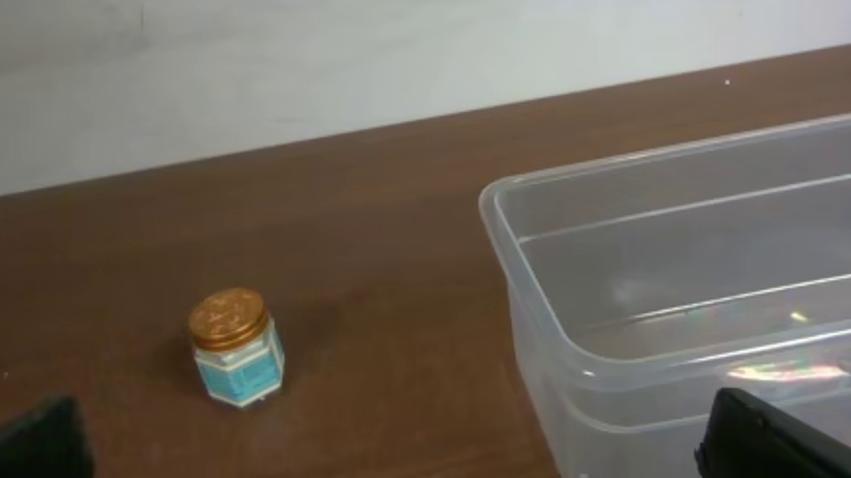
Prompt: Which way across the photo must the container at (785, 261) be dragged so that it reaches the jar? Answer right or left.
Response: left

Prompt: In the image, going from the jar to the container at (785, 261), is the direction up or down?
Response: up

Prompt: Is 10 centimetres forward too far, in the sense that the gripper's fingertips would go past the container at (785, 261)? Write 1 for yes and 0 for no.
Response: 0

